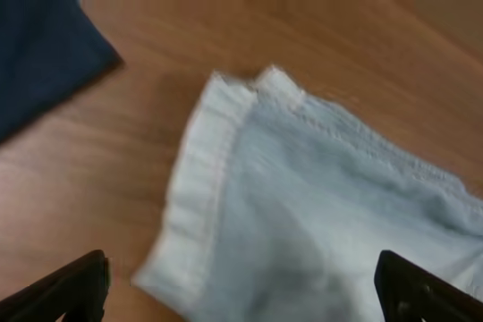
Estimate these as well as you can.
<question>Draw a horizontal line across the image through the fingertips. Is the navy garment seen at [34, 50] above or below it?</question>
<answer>Above</answer>
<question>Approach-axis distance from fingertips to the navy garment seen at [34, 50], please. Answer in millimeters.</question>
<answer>Approx. 116 millimeters</answer>
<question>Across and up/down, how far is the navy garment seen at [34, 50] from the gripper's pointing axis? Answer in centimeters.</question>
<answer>12.8 centimeters left / 5.6 centimeters up</answer>
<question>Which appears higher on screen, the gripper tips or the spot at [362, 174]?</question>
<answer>The spot at [362, 174]</answer>
